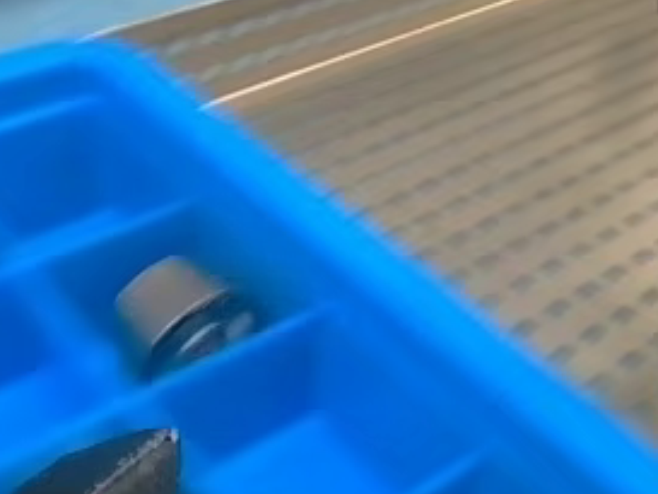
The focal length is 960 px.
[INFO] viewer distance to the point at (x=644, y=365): 27.5 centimeters
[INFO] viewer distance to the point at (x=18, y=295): 23.3 centimeters
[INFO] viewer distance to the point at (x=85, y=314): 24.5 centimeters
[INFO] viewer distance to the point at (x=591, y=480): 16.6 centimeters
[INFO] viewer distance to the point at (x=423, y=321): 19.8 centimeters
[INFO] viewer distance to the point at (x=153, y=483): 9.4 centimeters
